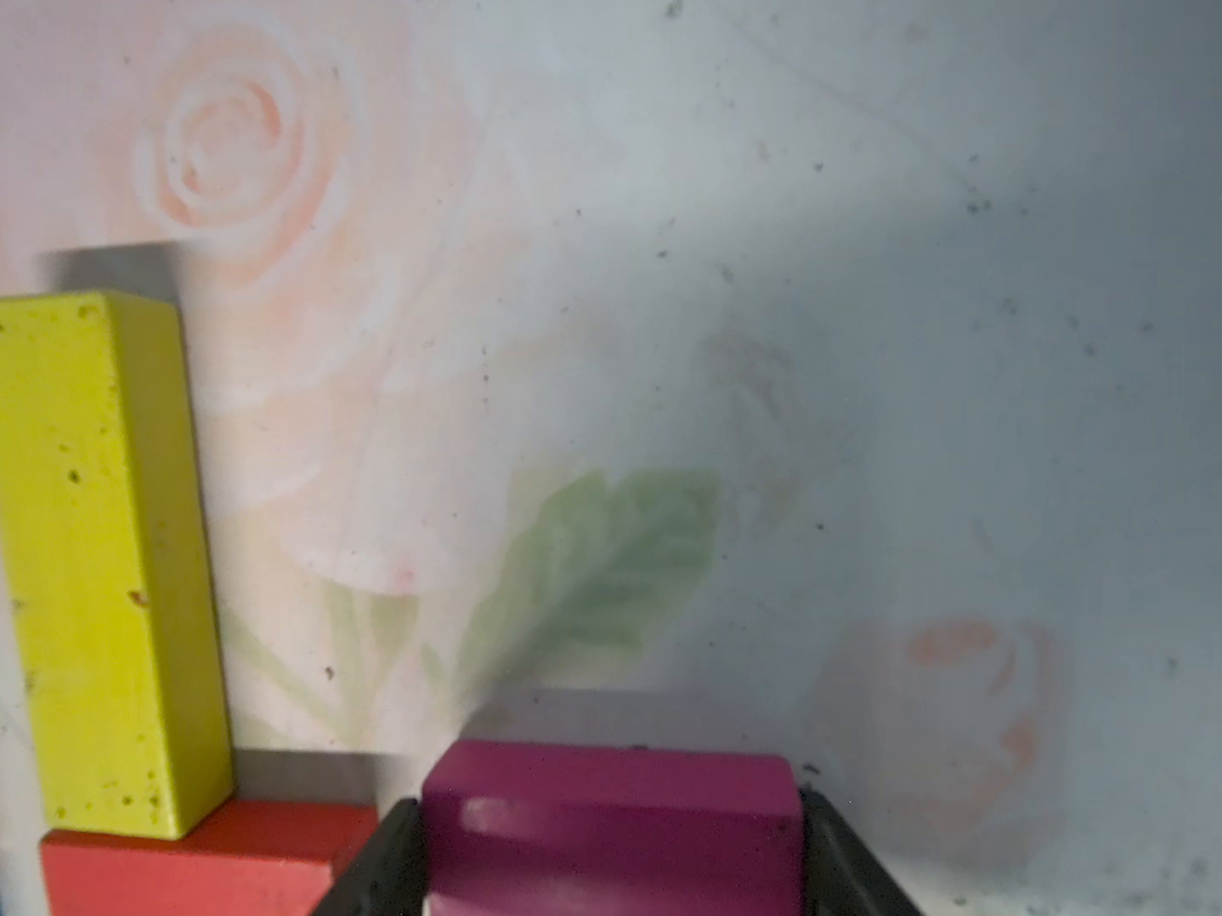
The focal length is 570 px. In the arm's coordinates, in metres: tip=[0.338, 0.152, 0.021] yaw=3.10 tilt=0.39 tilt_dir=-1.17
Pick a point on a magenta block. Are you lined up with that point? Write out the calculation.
Magenta block: at (613, 854)
Where the gripper would land: (591, 811)
Offset right in the image ~ 0.005 m
Offset up in the image ~ -0.001 m
Image right, in the arm's axes = (cos(yaw), sin(yaw)) = (cos(3.10), sin(3.10)) = (-0.999, 0.042)
Image up, in the arm's axes = (-sin(yaw), cos(yaw)) = (-0.042, -0.999)
Move = offset right * image right + offset up * image up = 0.005 * (-0.999, 0.042) + (-0.001) * (-0.042, -0.999) = (-0.005, 0.001) m
Target = tip + move = (0.338, 0.152) + (-0.005, 0.001) = (0.333, 0.153) m
Distance to move = sqrt((-0.005)**2 + 0.001**2) = 0.005 m
Lined up (within 0.02 m)? 0.005 < 0.02, so yes
